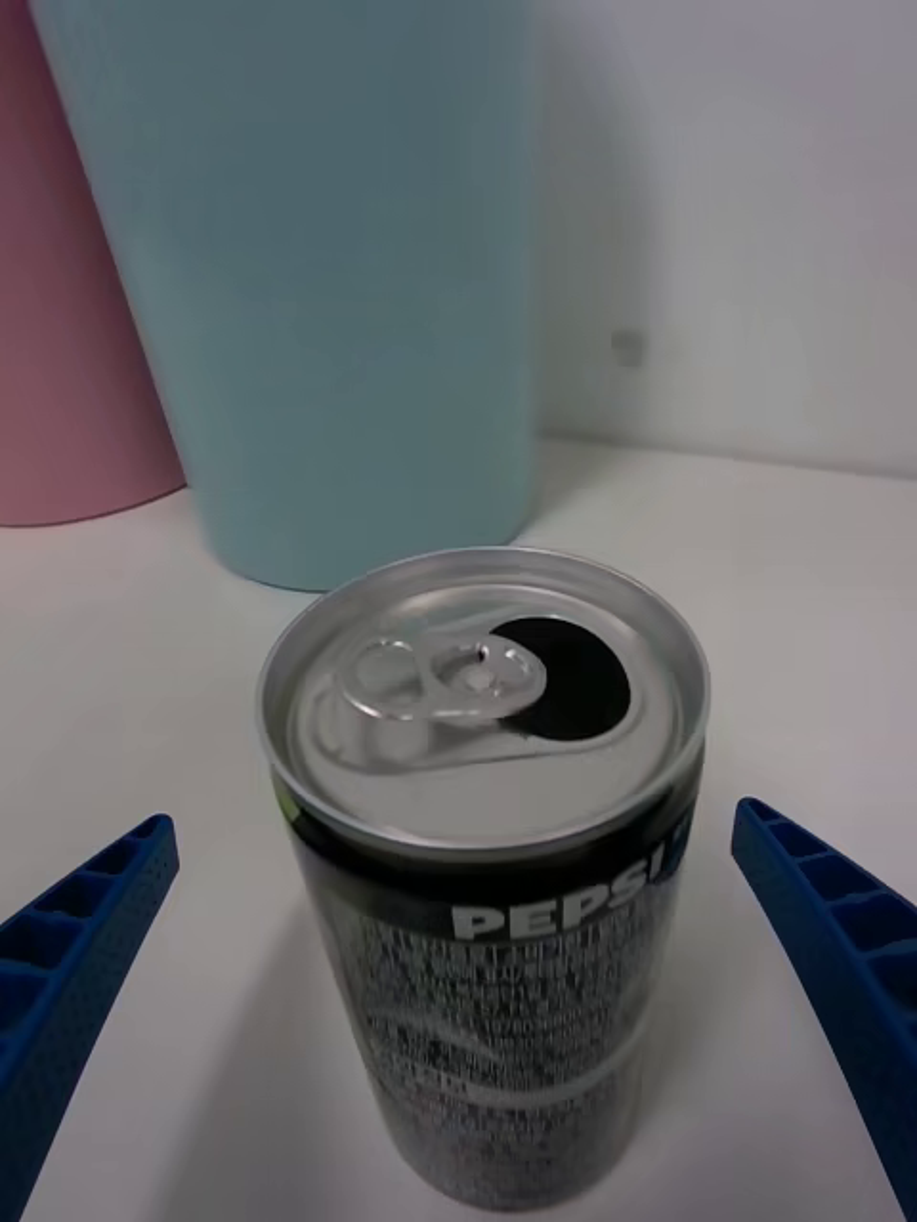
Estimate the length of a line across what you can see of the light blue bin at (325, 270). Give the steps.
Actual span ≈ 13.9 cm
Edge pixels: (128, 294), (528, 294)
Span in the image = 528 − 128 = 400 px
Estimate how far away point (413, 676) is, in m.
0.092
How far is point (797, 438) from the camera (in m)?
0.348
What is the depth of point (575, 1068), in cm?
9.8
